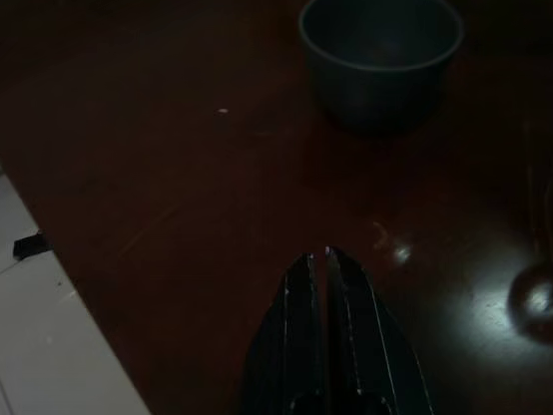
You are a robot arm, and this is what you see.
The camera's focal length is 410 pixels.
What's the range from the camera to the bowl at (379, 44)? Approximately 11.5 inches
Guess how far the surface at (397, 382) is from the lens. Approximately 2.7 inches
Give me the depth of the surface at (185, 294). Approximately 8.8 inches
Let me know the depth of the surface at (142, 180). Approximately 10.9 inches
